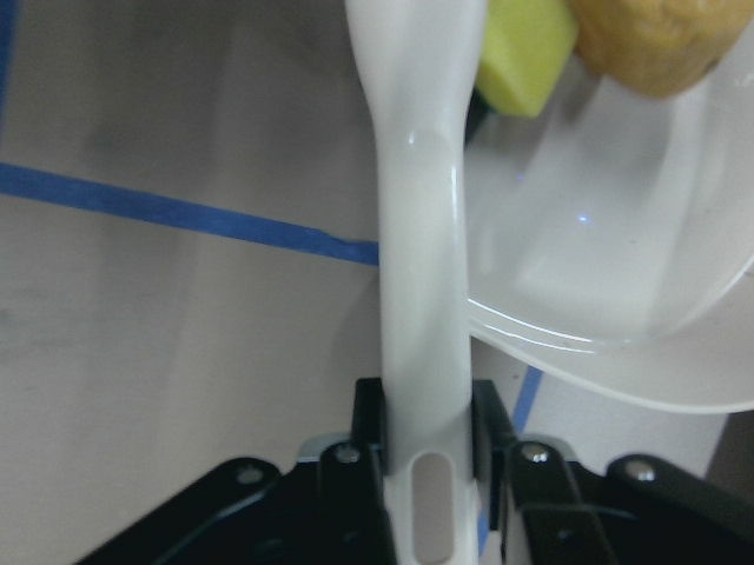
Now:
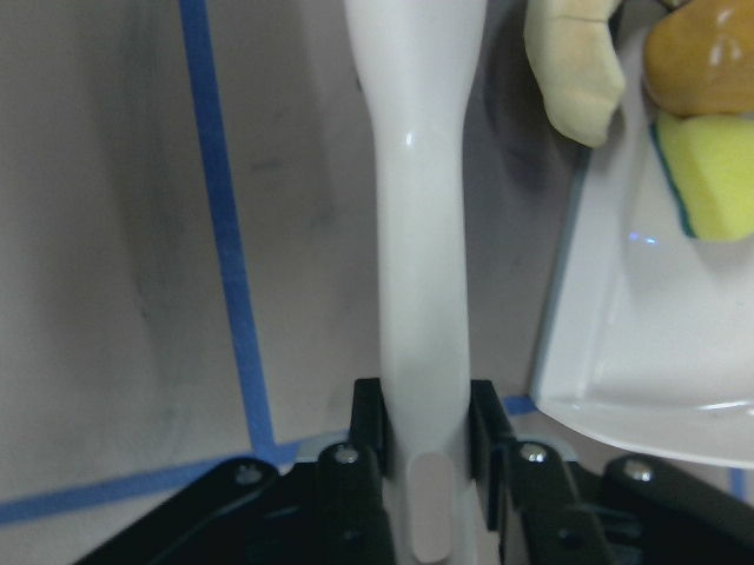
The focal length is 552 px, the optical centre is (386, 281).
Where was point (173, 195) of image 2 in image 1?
out of view
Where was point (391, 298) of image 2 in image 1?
moved
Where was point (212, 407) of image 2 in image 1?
out of view
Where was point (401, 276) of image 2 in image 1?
moved
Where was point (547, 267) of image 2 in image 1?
hidden
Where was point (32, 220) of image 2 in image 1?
out of view
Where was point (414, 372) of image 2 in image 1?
moved
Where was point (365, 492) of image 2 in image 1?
on the gripper
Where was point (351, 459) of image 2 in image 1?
on the gripper
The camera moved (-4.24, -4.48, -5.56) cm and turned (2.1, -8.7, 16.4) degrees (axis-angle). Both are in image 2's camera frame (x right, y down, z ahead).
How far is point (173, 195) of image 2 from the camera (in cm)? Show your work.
Same point in image 1: out of view, so can't triangulate
Depth ≈ 22.5 cm
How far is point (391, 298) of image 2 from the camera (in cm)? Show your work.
Same point in image 1: it moved, so can't triangulate
Depth ≈ 13.5 cm
